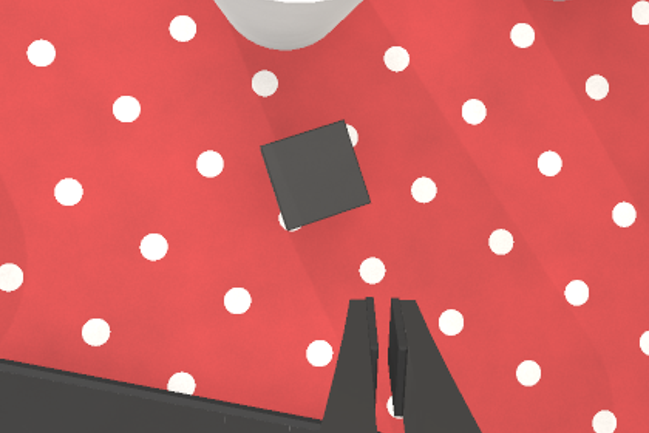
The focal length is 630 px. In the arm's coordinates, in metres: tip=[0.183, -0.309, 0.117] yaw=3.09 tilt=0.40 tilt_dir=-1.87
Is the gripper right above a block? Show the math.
Block: at (316, 175)
Where the gripper would land: (325, 260)
Gap right in the image ≈ -0.007 m
Gap up in the image ≈ 0.032 m
Image right, in the arm's axes = (cos(yaw), sin(yaw)) = (cos(3.09), sin(3.09)) = (-0.999, 0.052)
Image up, in the arm's axes = (-sin(yaw), cos(yaw)) = (-0.052, -0.999)
Move = gap right × image right + gap up × image up = -0.007 × (-0.999, 0.052) + 0.032 × (-0.052, -0.999) = (0.005, -0.032) m
Target = tip + move = (0.183, -0.309) + (0.005, -0.032) = (0.188, -0.341) m
Length of the move = √(0.005² + (-0.032)²) = 0.032 m
Lined up (within 0.02 m)? 0.032 ≥ 0.02, so no
